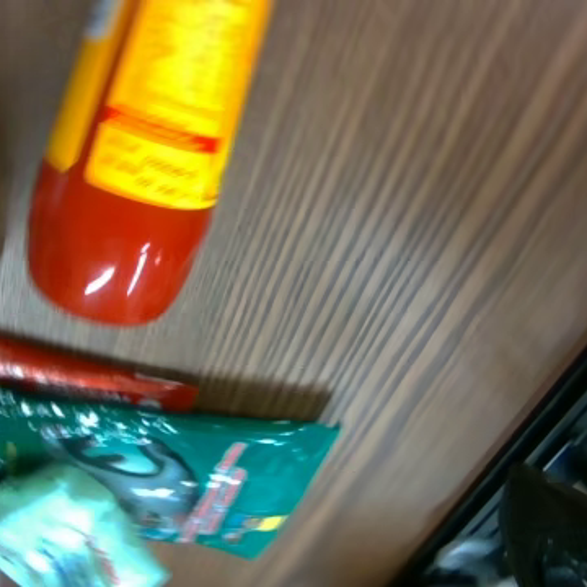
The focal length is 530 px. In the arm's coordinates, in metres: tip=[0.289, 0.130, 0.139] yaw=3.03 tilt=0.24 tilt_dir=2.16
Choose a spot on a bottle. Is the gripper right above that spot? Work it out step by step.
Bottle: pixel (126, 193)
Where the gripper would land: (203, 233)
Gap right in the picture ≈ -0.022 m
Gap up in the picture ≈ 0.019 m
Picture right, in the arm's axes = (cos(yaw), sin(yaw)) = (cos(3.03), sin(3.03)) = (-0.994, 0.111)
Picture up, in the arm's axes = (-sin(yaw), cos(yaw)) = (-0.111, -0.994)
Move = gap right × picture right + gap up × picture up = -0.022 × (-0.994, 0.111) + 0.019 × (-0.111, -0.994) = (0.020, -0.021) m
New position = tip + move = (0.289, 0.130) + (0.020, -0.021) = (0.309, 0.109) m
Distance to move = √(0.020² + (-0.021)²) = 0.029 m
Lined up (within 0.02 m)? 0.029 ≥ 0.02, so no
